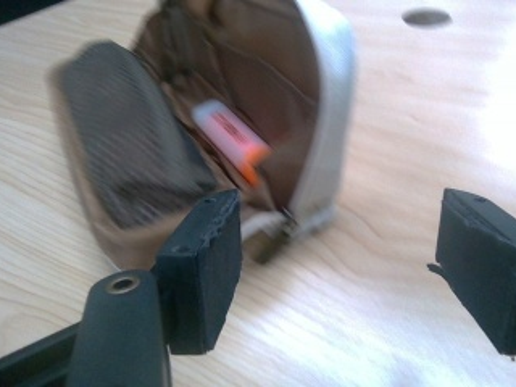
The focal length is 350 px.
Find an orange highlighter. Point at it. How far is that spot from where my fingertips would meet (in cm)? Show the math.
Where the fingertips would meet: at (338, 213), depth ≈ 11.2 cm
Orange highlighter: at (229, 133), depth ≈ 23.2 cm
Ahead = object depth − fingertip depth = 23.2 − 11.2 = 12.0 cm
Right of the fingertips ≈ -6.2 cm
Down from the fingertips ≈ -4.6 cm
Distance = √(ahead² + right² + down²) = √(12.0² + (-6.2)² + (-4.6)²) = 14.3 cm
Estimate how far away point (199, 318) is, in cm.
7.0
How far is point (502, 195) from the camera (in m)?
0.20
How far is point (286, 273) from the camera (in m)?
0.17
